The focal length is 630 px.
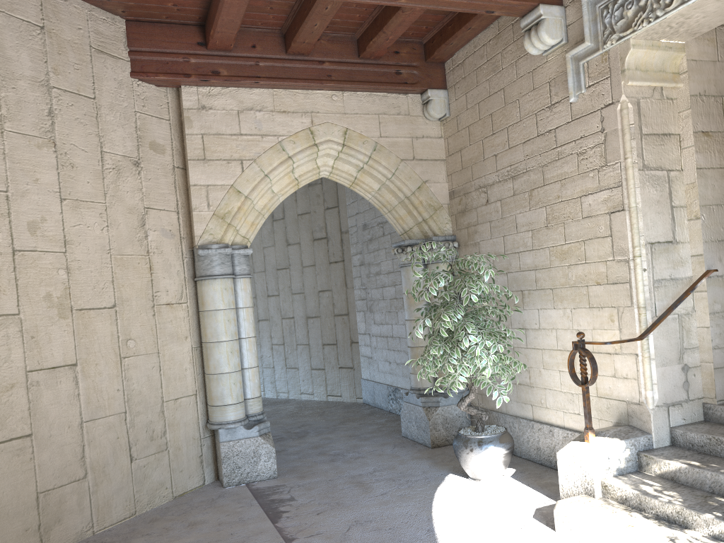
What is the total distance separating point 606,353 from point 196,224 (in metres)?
2.92

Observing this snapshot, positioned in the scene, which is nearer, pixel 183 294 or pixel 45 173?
pixel 45 173

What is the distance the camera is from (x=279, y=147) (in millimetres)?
4802

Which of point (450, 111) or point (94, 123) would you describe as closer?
point (94, 123)

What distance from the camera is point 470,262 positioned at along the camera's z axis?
13.2 feet

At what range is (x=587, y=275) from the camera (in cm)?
382

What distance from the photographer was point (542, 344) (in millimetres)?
4288

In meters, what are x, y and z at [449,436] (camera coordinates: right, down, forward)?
(0.72, 1.12, 5.18)

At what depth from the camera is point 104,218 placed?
402cm

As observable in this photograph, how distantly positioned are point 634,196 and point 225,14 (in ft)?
8.95

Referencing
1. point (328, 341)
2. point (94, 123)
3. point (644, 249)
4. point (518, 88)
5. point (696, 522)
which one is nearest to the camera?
point (696, 522)

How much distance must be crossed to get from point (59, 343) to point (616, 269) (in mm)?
3261

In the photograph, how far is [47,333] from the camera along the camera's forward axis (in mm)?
3604

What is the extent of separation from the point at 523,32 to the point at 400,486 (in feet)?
10.3

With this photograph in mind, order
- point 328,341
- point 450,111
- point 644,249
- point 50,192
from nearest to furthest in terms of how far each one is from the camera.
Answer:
point 644,249
point 50,192
point 450,111
point 328,341

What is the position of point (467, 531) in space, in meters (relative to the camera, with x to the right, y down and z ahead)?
(0.56, 1.22, 3.31)

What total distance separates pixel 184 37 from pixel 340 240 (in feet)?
12.0

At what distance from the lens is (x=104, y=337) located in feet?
13.0

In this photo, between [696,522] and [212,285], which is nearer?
[696,522]

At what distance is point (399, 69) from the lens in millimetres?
5039

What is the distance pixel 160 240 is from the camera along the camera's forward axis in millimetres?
4445

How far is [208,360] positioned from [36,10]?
246cm

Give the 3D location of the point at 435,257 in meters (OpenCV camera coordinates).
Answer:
(0.52, -0.30, 4.43)
